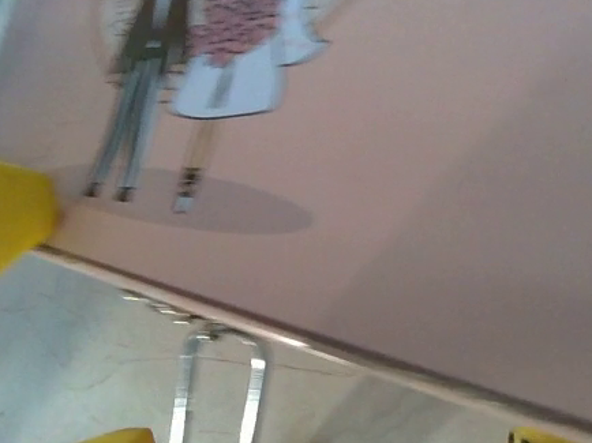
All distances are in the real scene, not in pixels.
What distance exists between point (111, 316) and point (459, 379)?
0.733ft

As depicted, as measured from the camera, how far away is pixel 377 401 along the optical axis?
16.9 cm

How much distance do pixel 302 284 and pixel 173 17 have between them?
0.084 meters

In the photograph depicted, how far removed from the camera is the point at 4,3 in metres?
0.465

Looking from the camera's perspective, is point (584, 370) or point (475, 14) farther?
point (475, 14)

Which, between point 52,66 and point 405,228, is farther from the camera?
point 52,66

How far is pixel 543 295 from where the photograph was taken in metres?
0.072

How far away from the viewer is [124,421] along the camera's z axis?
0.785 feet

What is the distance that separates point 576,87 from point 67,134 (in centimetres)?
13.1

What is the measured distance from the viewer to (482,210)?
80 millimetres

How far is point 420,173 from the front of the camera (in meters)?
0.088

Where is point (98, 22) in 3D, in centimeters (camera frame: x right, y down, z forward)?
(-5.7, -5.8, 16.2)

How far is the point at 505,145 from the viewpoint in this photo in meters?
0.081

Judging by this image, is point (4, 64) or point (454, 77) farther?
point (4, 64)

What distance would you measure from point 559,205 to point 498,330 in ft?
0.065

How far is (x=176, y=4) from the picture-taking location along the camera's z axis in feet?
0.464

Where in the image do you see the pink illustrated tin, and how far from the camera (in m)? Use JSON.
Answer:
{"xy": [505, 131], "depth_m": 0.081}

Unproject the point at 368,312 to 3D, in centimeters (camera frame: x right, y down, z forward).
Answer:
(1.2, 1.5, 8.6)
